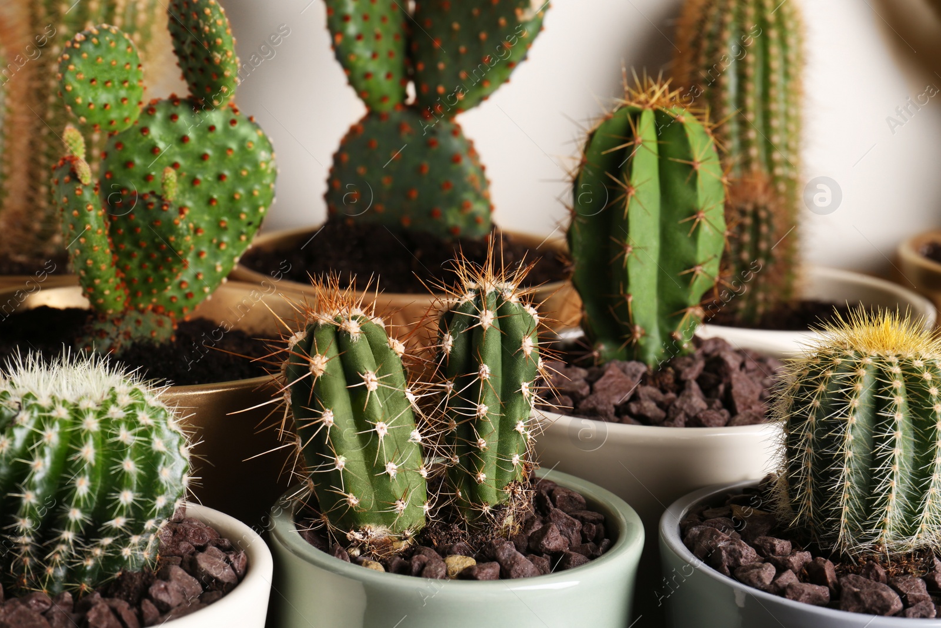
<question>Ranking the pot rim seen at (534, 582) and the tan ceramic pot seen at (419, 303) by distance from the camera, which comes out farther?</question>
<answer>the tan ceramic pot</answer>
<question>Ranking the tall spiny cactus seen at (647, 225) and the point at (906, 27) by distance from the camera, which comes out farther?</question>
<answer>the point at (906, 27)</answer>
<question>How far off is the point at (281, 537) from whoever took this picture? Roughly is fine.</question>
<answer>roughly 33 cm</answer>
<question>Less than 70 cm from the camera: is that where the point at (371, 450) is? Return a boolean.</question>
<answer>true</answer>
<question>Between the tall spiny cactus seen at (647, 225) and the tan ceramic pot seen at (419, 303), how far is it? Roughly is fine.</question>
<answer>roughly 7 cm</answer>
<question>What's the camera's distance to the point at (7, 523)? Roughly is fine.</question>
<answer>roughly 30 cm</answer>
